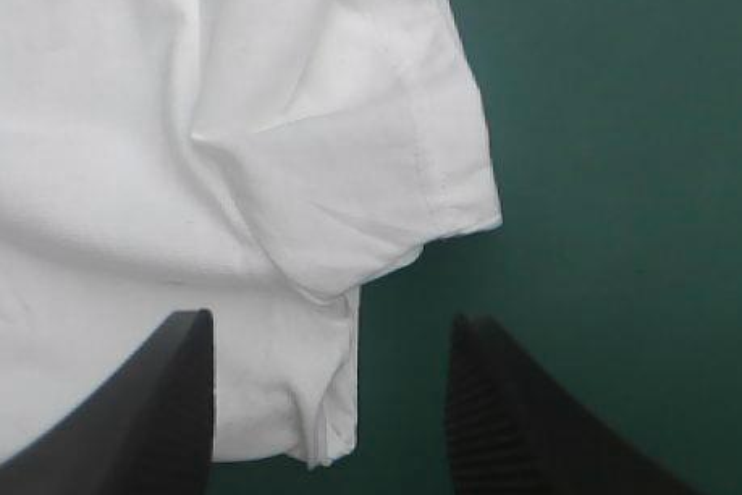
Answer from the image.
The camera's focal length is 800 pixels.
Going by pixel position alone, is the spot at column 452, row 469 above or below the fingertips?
below
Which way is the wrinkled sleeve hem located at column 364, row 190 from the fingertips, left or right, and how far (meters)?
0.012 right
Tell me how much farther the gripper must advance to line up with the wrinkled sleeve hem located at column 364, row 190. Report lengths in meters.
0.124
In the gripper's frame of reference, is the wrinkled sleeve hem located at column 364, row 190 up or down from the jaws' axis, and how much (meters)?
0.022 down
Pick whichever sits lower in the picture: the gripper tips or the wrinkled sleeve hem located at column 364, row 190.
the gripper tips
